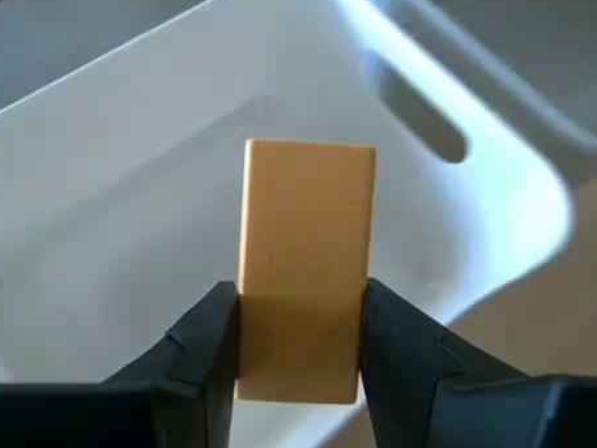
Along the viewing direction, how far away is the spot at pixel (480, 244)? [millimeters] 175 millimeters
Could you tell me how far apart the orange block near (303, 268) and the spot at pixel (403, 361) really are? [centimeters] 2.8 centimeters
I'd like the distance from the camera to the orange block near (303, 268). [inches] 3.6 inches
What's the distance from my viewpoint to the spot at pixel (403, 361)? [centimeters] 7.4 centimeters
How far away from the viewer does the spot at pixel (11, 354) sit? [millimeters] 163 millimeters
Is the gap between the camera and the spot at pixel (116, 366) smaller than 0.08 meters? No
